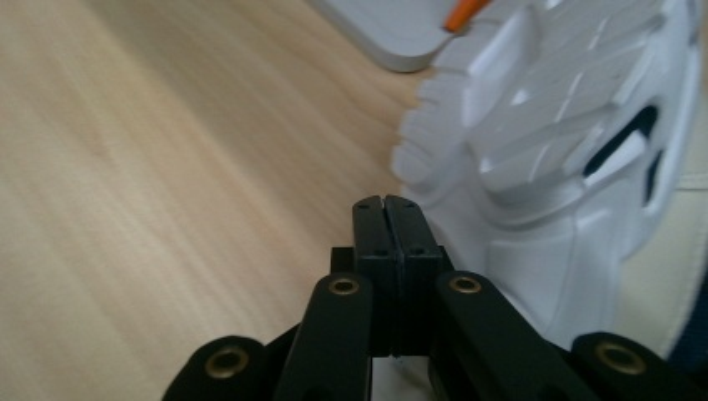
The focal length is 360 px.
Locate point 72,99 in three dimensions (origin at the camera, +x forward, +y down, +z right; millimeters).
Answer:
(173, -49, -135)

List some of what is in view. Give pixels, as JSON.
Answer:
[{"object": "white shoe", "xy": [566, 126]}]

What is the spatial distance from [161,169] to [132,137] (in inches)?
0.86

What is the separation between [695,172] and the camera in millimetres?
187

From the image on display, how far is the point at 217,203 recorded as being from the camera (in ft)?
0.541

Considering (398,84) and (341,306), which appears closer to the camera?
(341,306)

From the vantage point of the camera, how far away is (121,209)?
6.36 inches

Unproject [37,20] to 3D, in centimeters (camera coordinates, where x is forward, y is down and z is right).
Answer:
(18.3, -9.1, -15.9)

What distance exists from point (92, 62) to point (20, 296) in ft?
0.370

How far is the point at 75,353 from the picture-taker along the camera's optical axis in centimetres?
14.6

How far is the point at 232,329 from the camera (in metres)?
0.152

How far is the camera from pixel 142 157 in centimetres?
16.8

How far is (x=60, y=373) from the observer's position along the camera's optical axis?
0.144 metres

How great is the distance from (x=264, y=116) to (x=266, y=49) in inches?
1.49

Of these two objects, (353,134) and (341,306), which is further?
(353,134)

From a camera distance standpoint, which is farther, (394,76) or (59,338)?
(394,76)

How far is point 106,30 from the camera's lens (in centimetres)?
18.4

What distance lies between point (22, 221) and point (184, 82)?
9.4cm
